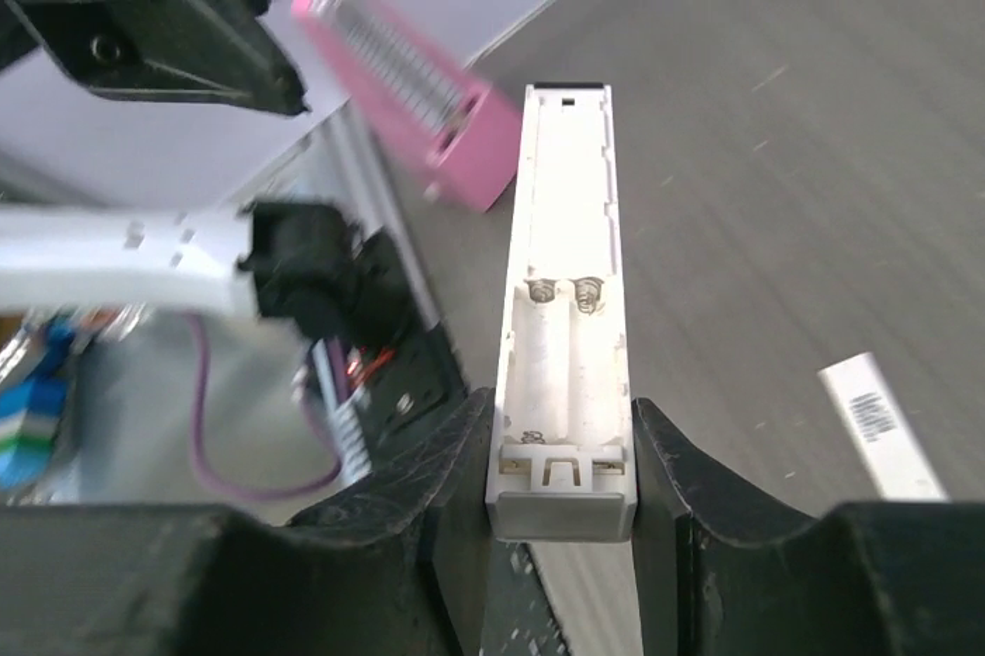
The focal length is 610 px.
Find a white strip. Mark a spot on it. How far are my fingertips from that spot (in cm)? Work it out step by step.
Where the fingertips would meet: pixel (562, 408), depth ≈ 14.9 cm
White strip: pixel (876, 424), depth ≈ 35.0 cm
Forward = object depth − fingertip depth = 35.0 − 14.9 = 20.1 cm
Right of the fingertips ≈ 17.7 cm
Down from the fingertips ≈ 3.3 cm
Straight-line distance = √(forward² + right² + down²) = √(20.1² + 17.7² + 3.3²) = 27.0 cm
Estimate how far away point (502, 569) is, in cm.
41.6
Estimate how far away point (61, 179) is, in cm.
62.0
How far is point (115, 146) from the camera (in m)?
0.62
